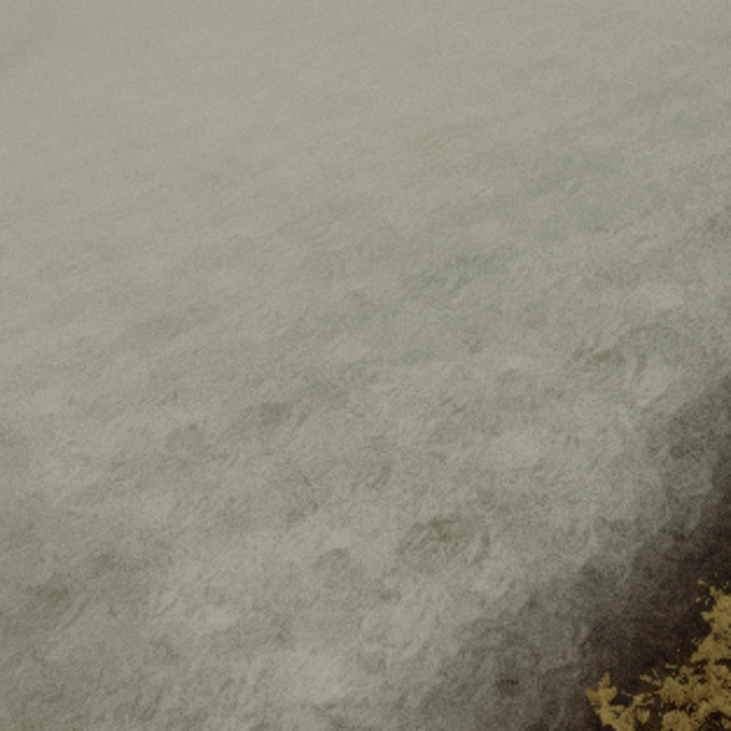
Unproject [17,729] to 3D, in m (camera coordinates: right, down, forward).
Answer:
(-5.20, 5.51, 13.27)

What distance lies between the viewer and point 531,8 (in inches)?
1191

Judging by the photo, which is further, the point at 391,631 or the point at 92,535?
the point at 92,535

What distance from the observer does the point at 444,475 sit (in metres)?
14.4

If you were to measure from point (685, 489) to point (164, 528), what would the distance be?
31.6 ft

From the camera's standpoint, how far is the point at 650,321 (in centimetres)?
1562

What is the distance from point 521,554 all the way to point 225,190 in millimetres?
16416

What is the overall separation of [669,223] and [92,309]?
15.4 metres

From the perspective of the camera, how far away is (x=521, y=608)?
12077mm

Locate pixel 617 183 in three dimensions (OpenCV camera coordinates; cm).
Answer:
(704, -507, 1957)

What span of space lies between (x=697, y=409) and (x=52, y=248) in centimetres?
1949

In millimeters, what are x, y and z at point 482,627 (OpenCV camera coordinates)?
(1915, 4034, 12095)

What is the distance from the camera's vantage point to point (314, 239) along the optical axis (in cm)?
2130

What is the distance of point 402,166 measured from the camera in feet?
75.7

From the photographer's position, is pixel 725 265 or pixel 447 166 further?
pixel 447 166

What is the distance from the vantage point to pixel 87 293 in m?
22.0

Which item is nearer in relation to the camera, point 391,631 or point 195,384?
point 391,631

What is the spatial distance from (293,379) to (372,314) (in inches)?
99.4

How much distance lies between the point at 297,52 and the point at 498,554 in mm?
26355

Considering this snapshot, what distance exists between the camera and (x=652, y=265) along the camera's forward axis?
16865mm

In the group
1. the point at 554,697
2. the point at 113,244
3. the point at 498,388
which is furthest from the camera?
the point at 113,244

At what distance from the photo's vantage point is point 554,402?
1488 centimetres

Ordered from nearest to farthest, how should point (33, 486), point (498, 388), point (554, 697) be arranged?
point (554, 697)
point (498, 388)
point (33, 486)
